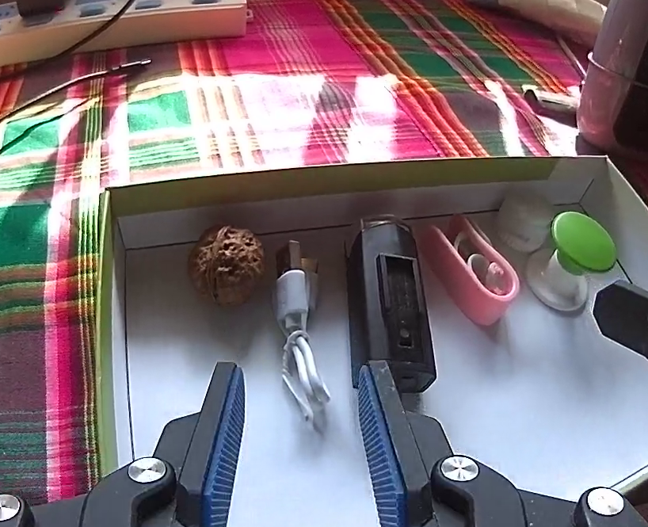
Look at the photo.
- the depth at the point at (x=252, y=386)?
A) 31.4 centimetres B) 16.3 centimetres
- B
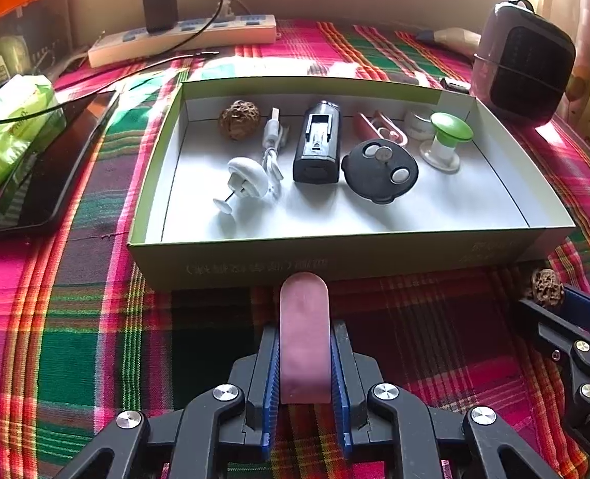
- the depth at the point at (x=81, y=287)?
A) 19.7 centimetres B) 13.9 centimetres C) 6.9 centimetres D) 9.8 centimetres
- B
